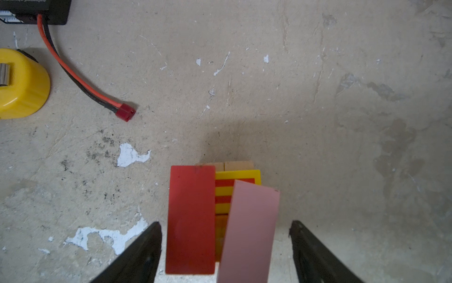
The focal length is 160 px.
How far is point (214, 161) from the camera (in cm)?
14.9
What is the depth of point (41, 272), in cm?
13.2
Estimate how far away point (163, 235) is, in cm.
13.7
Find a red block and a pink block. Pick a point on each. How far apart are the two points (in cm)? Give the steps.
Red block: at (190, 238), depth: about 9.6 cm
Pink block: at (234, 264), depth: about 9.3 cm
Offset in the image plane: about 2.9 cm
Depth offset = 9.6 - 9.3 = 0.3 cm
Straight-line distance = sqrt(offset in the image plane^2 + depth offset^2) = sqrt(2.9^2 + 0.3^2) = 2.9 cm
